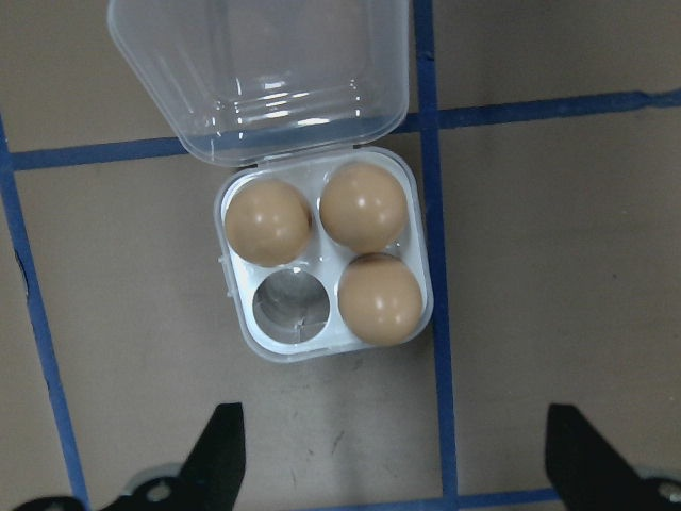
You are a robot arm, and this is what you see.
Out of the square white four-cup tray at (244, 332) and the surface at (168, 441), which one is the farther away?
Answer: Probably the surface at (168, 441).
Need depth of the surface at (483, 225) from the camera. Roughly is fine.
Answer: Around 11 inches.
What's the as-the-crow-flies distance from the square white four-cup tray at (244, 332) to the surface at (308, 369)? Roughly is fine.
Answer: Around 2 inches, point to point.
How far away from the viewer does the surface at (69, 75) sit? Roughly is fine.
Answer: It's about 10 inches away.
